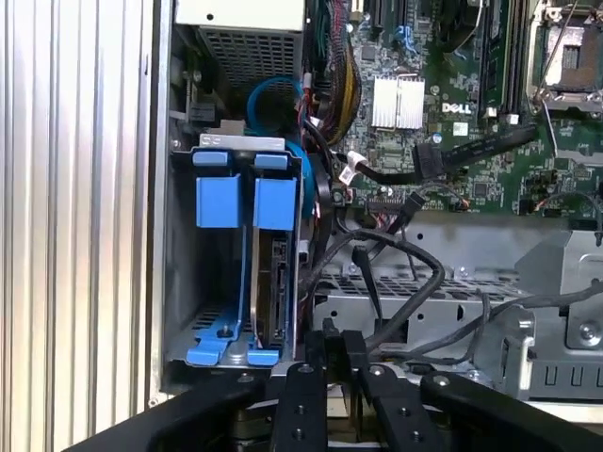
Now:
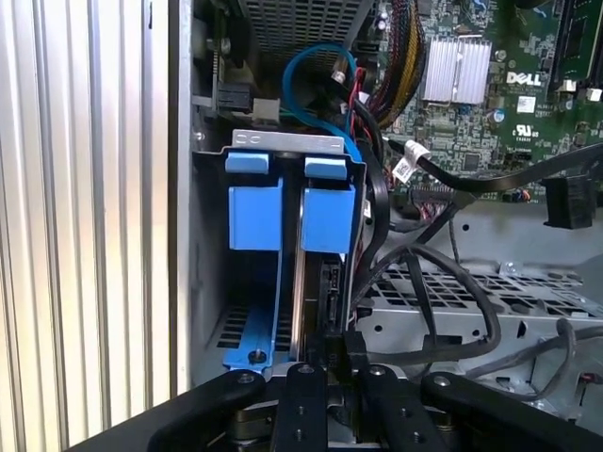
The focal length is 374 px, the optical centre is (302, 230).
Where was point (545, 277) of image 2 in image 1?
[495, 280]
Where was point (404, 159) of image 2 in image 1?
[347, 166]
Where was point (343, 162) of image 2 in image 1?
[285, 157]
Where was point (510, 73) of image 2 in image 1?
[444, 104]
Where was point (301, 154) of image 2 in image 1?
[253, 153]
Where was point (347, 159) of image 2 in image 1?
[288, 155]
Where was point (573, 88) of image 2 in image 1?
[494, 114]
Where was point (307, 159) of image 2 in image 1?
[257, 155]
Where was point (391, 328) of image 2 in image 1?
[345, 313]
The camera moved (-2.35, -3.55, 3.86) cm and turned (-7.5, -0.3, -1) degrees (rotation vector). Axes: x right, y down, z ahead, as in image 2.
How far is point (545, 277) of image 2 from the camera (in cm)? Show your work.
Same point in image 1: (495, 280)
Lens distortion: small
Without the rotation = (495, 280) rotated by (7.5, 0.3, 1) degrees = (495, 234)
Disparity in x = 495 - 545 = -50 px
Pixels from centre = 495 - 302 = 193 px
Depth = (focal length * move right - pixels from centre * move ahead) / disparity = (374 * (-2.35) - 193 * 3.86) / (-50) = (-878.9 - 744.98) / (-50) = -1623.88 / (-50) = 32.5 cm
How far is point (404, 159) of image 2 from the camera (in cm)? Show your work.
Same point in image 1: (347, 166)
Lens distortion: small
Without the rotation = (347, 166) rotated by (7.5, 0.3, 1) degrees = (352, 115)
Disparity in x = 352 - 404 = -52 px
Pixels from centre = 352 - 302 = 50 px
Depth = (focal length * move right - pixels from centre * move ahead) / disparity = (374 * (-2.35) - 50 * 3.86) / (-52) = (-878.9 - 193) / (-52) = -1071.9 / (-52) = 20.6 cm
